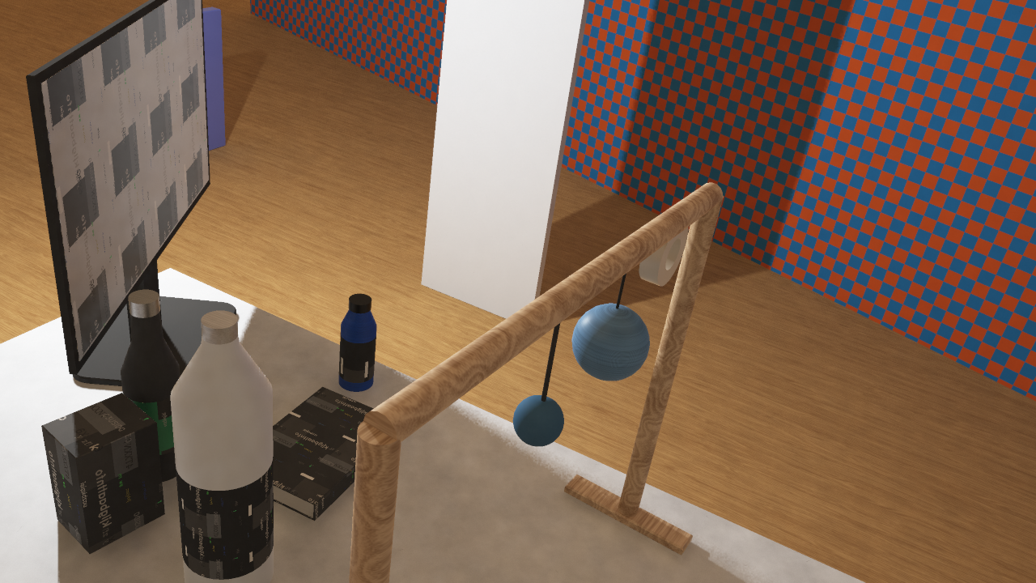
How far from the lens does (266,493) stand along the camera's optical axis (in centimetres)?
82.9

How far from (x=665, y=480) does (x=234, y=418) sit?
161.7 centimetres

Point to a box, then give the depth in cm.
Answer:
[104, 470], 86.6 cm

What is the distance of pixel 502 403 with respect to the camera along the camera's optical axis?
93.98 inches

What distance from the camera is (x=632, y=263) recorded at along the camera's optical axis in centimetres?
68.6

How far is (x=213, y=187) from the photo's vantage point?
131.18 inches

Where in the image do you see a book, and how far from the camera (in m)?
[316,452], 1.040 m

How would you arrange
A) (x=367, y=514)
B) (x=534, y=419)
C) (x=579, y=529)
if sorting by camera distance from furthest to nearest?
1. (x=579, y=529)
2. (x=534, y=419)
3. (x=367, y=514)

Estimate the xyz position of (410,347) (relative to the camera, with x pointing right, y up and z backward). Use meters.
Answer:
(-0.318, -0.167, -2.564)

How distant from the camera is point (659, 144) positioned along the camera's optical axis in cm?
358.9

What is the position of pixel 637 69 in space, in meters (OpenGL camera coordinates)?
(0.492, 0.916, -3.571)

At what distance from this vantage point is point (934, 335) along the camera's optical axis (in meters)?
2.961

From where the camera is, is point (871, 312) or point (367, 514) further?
point (871, 312)

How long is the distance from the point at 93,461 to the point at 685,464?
167.8cm

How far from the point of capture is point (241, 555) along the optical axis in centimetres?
83.6

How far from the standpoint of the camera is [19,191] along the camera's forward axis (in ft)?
10.133

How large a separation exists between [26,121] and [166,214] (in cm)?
299.2

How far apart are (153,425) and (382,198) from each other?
2.614 m

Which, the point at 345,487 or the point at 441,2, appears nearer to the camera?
the point at 345,487
